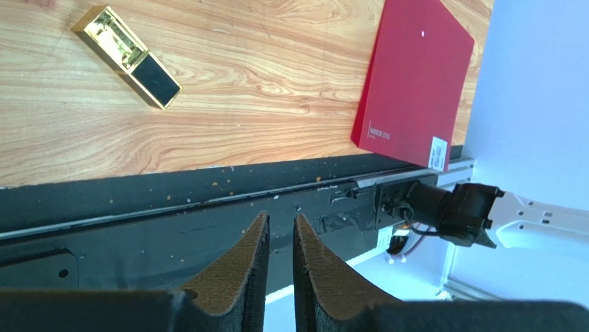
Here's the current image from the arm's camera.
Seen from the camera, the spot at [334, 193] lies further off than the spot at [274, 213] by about 7.6 cm.
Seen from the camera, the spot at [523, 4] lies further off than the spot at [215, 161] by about 40.9 cm.
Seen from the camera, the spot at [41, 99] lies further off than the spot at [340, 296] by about 16.7 cm.
